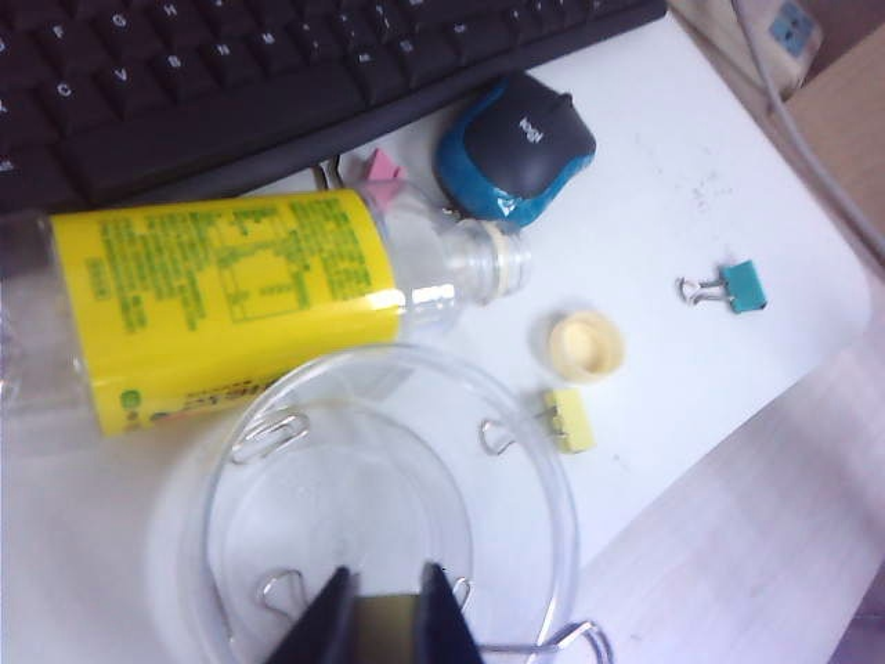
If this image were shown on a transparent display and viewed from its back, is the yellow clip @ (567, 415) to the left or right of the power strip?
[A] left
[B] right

B

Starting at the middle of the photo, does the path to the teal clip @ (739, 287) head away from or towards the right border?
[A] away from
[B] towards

B

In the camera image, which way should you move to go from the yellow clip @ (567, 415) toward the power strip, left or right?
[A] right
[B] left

A

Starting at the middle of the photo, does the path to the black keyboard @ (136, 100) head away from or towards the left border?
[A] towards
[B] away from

A

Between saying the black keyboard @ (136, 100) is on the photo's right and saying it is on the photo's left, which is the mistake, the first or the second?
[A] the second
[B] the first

B

